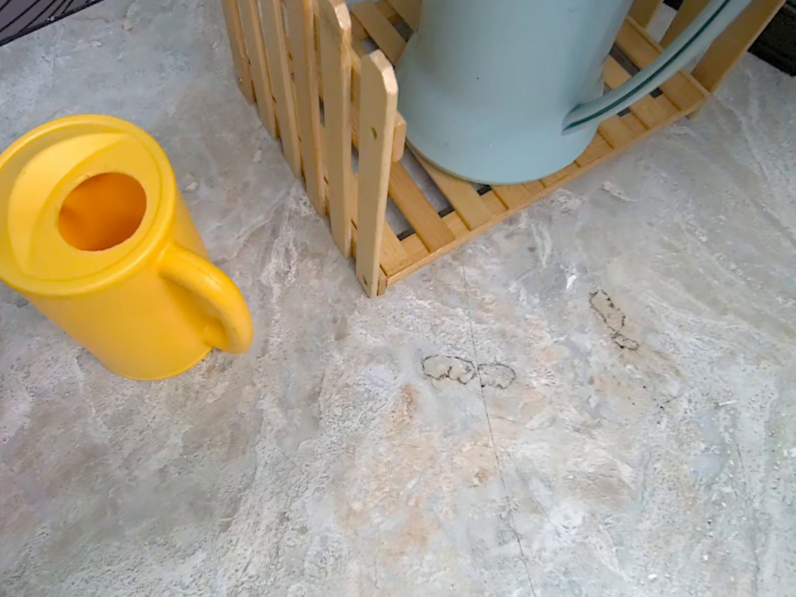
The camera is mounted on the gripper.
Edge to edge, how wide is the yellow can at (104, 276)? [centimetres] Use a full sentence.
The yellow can at (104, 276) is approximately 8.1 centimetres in width.
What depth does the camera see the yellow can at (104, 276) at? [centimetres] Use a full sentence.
The depth of the yellow can at (104, 276) is 22.7 centimetres.
